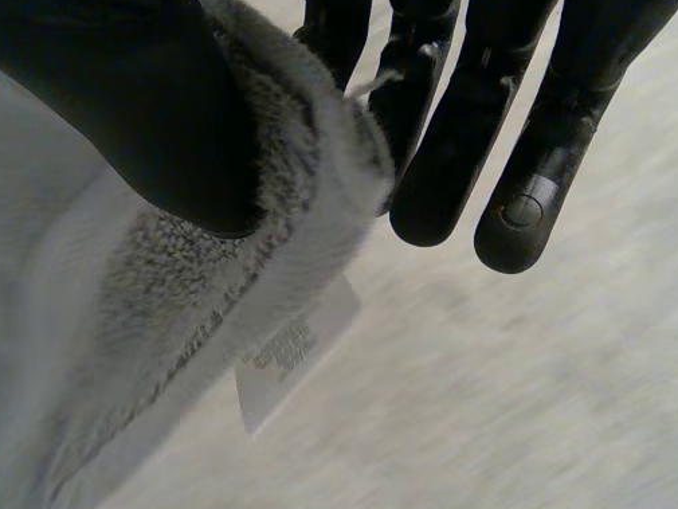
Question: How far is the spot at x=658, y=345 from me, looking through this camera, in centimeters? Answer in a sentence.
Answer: The spot at x=658, y=345 appears at a camera distance of 55.5 centimeters.

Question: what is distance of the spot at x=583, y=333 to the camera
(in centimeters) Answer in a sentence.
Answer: In this image, the depth of the spot at x=583, y=333 is roughly 55.4 centimeters.

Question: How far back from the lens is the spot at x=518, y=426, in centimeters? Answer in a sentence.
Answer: The spot at x=518, y=426 appears at a camera distance of 52.8 centimeters.

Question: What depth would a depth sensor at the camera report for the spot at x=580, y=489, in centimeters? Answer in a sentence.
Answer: Measured from the camera, the spot at x=580, y=489 is 51.6 centimeters away.

